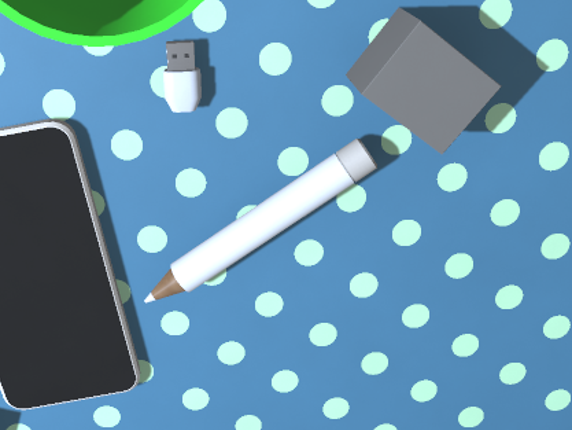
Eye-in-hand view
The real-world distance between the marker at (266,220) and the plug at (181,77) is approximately 8 cm.
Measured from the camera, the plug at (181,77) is 33 cm away.
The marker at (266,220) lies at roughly 35 cm from the camera.
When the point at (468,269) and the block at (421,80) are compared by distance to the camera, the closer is the block at (421,80).
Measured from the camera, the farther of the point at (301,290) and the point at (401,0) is the point at (301,290).
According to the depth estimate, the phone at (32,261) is 36 cm from the camera.
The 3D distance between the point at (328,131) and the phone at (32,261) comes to 15 cm.
